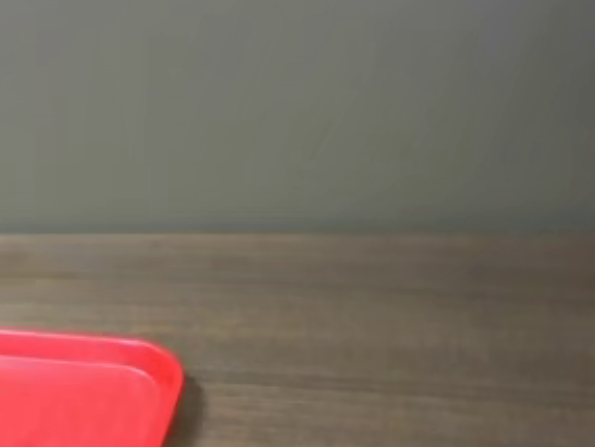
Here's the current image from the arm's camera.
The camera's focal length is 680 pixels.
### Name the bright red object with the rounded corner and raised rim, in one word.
Tray

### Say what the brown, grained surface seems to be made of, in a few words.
Wood or wood-look laminate

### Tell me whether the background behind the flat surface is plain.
Yes, it's plain.

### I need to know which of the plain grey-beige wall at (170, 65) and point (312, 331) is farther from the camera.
plain grey-beige wall at (170, 65)

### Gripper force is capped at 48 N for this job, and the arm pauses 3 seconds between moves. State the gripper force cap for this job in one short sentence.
The gripper force is capped at 48 N.

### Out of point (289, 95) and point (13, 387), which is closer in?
point (13, 387)

